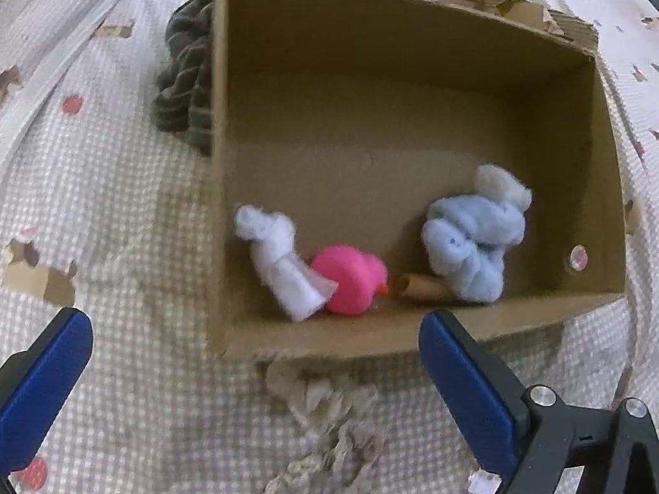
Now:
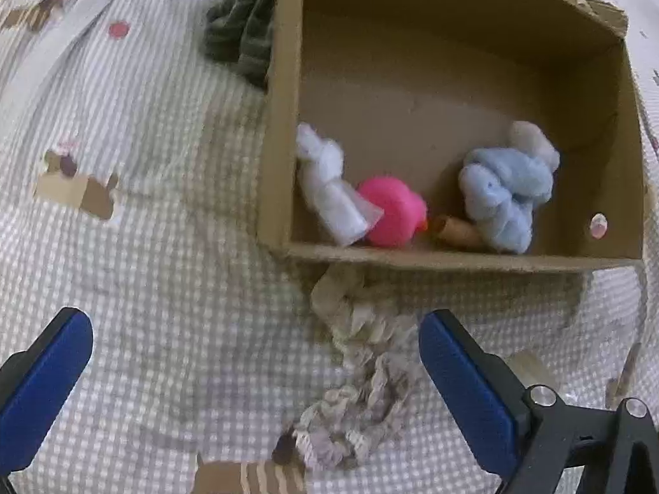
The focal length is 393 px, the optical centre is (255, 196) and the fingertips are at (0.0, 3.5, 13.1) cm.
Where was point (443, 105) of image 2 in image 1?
[401, 157]
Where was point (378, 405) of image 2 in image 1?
[346, 469]
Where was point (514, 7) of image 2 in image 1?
[471, 41]
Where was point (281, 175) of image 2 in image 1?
[220, 267]
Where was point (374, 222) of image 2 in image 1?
[329, 296]
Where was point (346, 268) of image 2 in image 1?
[288, 360]
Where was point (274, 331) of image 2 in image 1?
[235, 410]
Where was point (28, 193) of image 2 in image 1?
out of view
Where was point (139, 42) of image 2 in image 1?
[92, 117]
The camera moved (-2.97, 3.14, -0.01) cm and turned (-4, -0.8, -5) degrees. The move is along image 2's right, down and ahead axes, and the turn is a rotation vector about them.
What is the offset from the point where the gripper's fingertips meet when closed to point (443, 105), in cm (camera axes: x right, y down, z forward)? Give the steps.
Same point in image 1: (401, 157)
Lens distortion: too large to triangulate
Depth ≈ 27.6 cm
Right of the camera ≈ 14.7 cm
Down from the camera ≈ -7.0 cm
Offset = (right, down, depth) - fingertips = (14.7, -7.0, 27.6) - (0.0, 3.5, 13.1) = (14.7, -10.5, 14.5) cm
Between the fingers? no
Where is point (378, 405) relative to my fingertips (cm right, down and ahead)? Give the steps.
Same point in image 1: (346, 469)
Lens distortion: too large to triangulate
Depth ≈ 20.2 cm
Right of the camera ≈ 7.3 cm
Down from the camera ≈ 12.5 cm
Offset = (right, down, depth) - fingertips = (7.3, 12.5, 20.2) - (0.0, 3.5, 13.1) = (7.3, 9.0, 7.1) cm
Between the fingers? no
